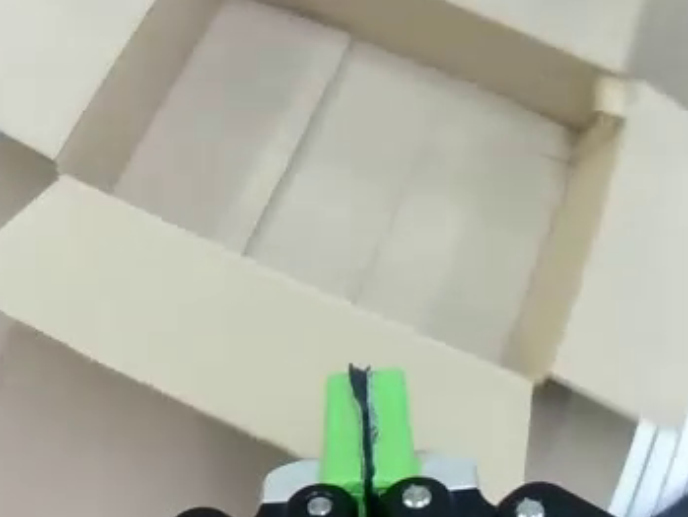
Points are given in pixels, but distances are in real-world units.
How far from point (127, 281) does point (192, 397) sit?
0.091 metres

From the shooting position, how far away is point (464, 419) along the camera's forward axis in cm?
41.0

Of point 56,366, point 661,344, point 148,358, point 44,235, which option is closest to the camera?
point 148,358

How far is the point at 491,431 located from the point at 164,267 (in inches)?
8.59

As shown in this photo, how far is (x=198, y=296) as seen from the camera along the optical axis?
41.3cm

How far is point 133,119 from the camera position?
53.7 centimetres

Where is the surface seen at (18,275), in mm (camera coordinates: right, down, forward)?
(-180, 11, 369)

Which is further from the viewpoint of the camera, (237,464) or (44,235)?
(237,464)

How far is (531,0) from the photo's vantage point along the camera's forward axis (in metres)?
0.528

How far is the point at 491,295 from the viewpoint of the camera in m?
0.563

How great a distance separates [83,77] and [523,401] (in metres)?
0.365

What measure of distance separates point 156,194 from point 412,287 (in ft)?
0.712

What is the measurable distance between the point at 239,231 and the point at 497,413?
0.249 metres

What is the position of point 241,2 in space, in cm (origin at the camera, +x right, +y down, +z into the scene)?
(-9.2, -23.0, 61.4)

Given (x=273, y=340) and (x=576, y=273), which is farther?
(x=576, y=273)

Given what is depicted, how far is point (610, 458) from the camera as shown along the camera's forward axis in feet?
1.776

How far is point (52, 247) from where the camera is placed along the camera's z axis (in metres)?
0.397

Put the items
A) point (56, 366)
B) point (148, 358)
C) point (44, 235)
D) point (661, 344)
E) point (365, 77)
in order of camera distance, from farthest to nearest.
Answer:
point (365, 77)
point (56, 366)
point (661, 344)
point (44, 235)
point (148, 358)

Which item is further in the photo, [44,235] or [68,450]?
[68,450]

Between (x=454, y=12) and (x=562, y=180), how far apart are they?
17.2 cm

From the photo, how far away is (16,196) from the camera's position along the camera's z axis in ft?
1.798

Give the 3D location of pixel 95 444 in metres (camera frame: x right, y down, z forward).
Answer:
(-0.186, 0.143, 0.507)

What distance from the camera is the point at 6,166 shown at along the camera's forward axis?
553 millimetres
